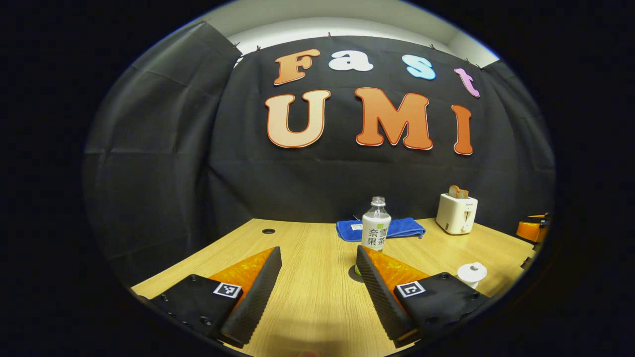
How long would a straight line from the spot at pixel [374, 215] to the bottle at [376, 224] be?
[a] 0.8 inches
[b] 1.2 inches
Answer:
[a] 0.8 inches
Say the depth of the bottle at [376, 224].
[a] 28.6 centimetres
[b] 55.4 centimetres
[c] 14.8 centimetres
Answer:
[a] 28.6 centimetres
